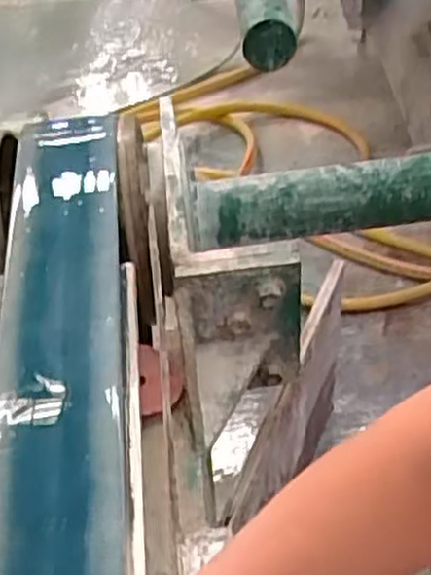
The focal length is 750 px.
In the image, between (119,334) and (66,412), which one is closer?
(66,412)

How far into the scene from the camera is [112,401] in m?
0.649

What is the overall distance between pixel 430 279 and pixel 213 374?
1.092m

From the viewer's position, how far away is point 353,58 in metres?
2.530

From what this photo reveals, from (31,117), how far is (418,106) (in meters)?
1.172

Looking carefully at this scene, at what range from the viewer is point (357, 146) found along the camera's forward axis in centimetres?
229.1

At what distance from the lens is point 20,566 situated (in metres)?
0.539

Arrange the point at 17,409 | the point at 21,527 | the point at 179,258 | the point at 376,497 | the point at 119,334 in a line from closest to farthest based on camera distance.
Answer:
the point at 376,497
the point at 21,527
the point at 17,409
the point at 119,334
the point at 179,258

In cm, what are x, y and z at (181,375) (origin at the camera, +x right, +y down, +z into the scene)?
(-3.9, 10.0, 84.1)

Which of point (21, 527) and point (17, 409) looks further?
point (17, 409)

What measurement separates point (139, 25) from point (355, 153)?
3.069 feet

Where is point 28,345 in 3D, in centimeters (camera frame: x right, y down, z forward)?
(-16.9, 5.4, 68.2)

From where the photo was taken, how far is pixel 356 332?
5.484 ft

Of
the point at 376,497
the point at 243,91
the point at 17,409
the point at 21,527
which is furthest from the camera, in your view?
the point at 243,91

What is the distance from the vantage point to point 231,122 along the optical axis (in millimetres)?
2303

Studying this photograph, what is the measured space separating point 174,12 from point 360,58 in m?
0.690

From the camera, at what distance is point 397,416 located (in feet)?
1.074

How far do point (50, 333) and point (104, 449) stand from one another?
0.449 ft

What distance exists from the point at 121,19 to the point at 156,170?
1913 millimetres

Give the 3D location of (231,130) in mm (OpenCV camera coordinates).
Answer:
(46, -453, 2282)

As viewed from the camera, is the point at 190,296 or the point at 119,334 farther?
the point at 190,296

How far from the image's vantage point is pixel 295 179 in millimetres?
988

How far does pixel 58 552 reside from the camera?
0.544 meters
